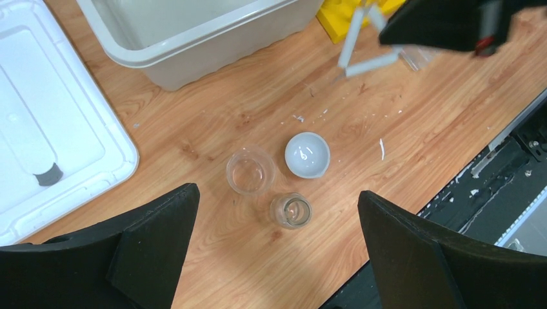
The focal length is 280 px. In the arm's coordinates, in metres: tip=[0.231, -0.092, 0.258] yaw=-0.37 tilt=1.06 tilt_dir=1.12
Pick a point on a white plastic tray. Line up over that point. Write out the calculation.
White plastic tray: at (63, 133)
Going straight down, the gripper lands at: (255, 202)
Error right in the picture ≈ -0.256 m
Error up in the picture ≈ 0.083 m
Picture right, in the arm's axes = (cos(yaw), sin(yaw)) = (cos(-0.37), sin(-0.37)) = (0.932, -0.362)
Picture up, in the arm's axes = (-sin(yaw), cos(yaw)) = (0.362, 0.932)
Move = error right × picture right + error up × picture up = -0.256 × (0.932, -0.362) + 0.083 × (0.362, 0.932) = (-0.209, 0.170) m
Target = tip + move = (0.231, -0.092) + (-0.209, 0.170) = (0.022, 0.078) m
Length of the move = √((-0.209)² + 0.170²) = 0.269 m
Lined up before moving (within 0.02 m)? 0.269 ≥ 0.02, so no
